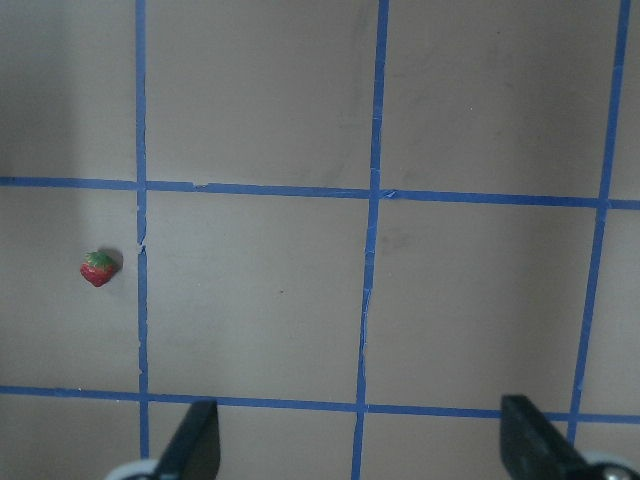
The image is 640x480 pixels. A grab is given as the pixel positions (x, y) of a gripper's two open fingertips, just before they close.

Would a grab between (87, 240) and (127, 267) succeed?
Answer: No

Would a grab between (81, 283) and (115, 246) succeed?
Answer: Yes

